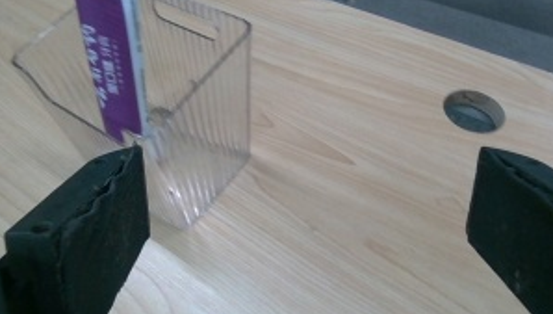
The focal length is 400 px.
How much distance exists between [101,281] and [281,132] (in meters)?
0.257

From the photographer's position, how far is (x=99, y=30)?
243 mm

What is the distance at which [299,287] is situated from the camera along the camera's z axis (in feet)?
0.823

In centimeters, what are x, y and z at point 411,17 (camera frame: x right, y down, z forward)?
(47.2, -48.8, 139.4)

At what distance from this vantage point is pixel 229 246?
267 mm

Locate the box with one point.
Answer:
(160, 117)

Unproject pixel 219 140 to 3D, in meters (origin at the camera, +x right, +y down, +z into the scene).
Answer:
(-0.035, -0.011, 0.252)

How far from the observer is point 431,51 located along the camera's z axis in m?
0.384

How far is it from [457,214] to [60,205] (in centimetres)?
26.9

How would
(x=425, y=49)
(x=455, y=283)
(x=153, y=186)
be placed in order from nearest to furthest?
(x=153, y=186)
(x=455, y=283)
(x=425, y=49)

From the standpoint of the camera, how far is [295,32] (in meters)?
0.404

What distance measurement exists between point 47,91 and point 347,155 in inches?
8.29

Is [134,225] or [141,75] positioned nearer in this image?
[134,225]

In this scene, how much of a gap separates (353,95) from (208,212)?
0.527ft

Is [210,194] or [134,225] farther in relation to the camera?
[210,194]

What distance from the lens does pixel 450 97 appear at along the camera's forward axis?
0.350 m

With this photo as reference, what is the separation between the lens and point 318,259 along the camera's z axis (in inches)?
10.30

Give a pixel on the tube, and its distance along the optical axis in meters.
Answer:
(106, 30), 0.243 meters

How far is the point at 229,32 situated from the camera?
240 mm
